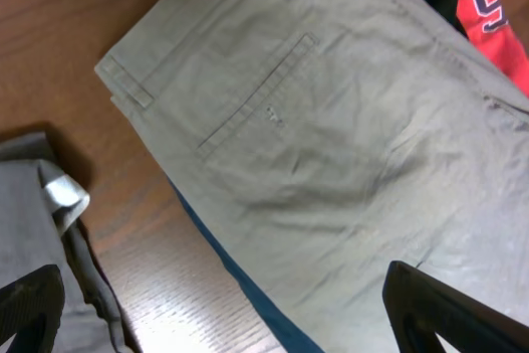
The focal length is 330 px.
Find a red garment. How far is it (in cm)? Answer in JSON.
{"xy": [495, 40], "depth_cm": 32.2}
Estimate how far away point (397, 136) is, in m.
0.28
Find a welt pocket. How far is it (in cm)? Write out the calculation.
Pixel: (307, 41)
Edge pixels: (200, 155), (314, 36)
Size in pixels = sqrt((314 - 200)**2 + (155 - 36)**2) = 165 px
Physical size ~ 13.8 cm
Depth = focal length * physical size / size in pixels = 330 * 13.8 / 165 = 27.6 cm
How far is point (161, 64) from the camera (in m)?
0.26
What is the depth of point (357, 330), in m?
0.31
